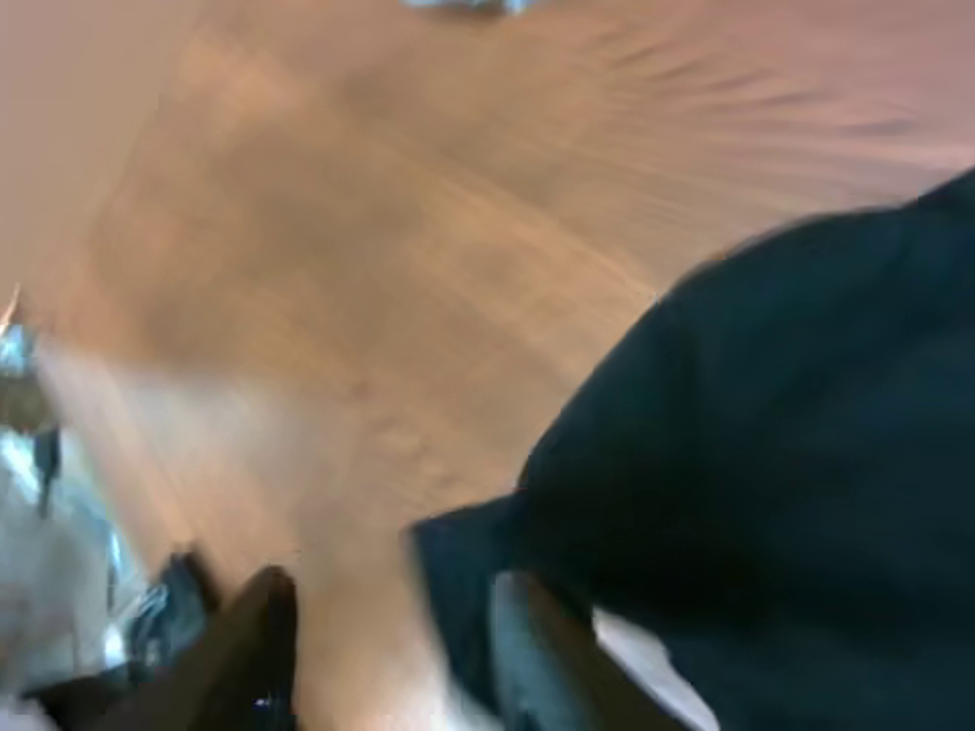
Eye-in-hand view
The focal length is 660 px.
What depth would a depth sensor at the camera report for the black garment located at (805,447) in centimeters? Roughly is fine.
about 30 cm
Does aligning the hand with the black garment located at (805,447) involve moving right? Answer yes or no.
yes
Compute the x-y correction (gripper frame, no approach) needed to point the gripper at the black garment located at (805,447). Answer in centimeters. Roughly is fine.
19 cm to the right, 9 cm down
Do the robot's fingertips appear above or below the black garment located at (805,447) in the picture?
below
